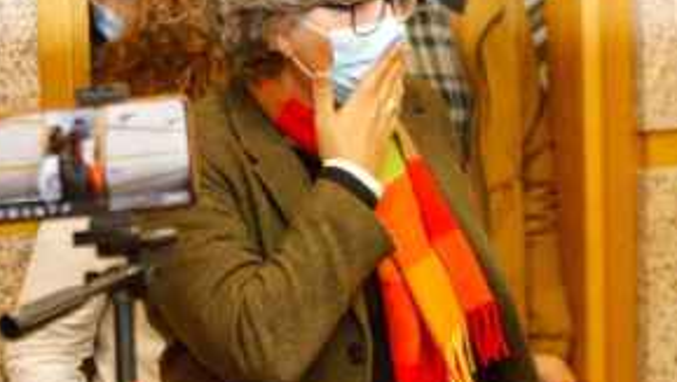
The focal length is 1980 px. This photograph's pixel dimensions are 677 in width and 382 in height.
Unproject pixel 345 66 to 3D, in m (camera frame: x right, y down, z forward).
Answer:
(0.01, -0.13, 2.12)

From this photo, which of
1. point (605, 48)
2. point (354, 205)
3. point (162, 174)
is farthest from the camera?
point (605, 48)

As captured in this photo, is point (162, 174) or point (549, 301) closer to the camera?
point (162, 174)

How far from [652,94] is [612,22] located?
111 mm

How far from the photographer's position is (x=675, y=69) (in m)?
2.65

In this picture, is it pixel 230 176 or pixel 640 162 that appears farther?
pixel 640 162

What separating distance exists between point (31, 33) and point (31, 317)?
885 millimetres

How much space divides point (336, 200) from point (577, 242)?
0.74 meters

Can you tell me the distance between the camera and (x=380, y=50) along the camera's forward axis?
6.93ft

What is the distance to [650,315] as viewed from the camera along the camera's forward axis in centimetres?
269

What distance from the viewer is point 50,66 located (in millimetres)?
2338

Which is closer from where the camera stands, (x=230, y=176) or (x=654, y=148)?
(x=230, y=176)

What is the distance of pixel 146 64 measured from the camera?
2349 millimetres

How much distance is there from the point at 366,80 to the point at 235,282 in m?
0.26

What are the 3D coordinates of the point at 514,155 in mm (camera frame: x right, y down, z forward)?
(241, -48, 2711)

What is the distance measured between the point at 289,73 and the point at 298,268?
0.25 metres

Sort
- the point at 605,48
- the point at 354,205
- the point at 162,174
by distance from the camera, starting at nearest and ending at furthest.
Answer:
the point at 162,174 < the point at 354,205 < the point at 605,48

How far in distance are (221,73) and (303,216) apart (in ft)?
1.11

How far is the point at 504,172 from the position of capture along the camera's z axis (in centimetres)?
270

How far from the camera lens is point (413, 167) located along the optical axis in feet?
7.31

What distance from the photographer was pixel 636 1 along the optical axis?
8.64ft

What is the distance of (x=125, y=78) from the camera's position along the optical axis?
2361mm

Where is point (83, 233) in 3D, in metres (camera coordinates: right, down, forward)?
(-0.21, 0.03, 1.61)
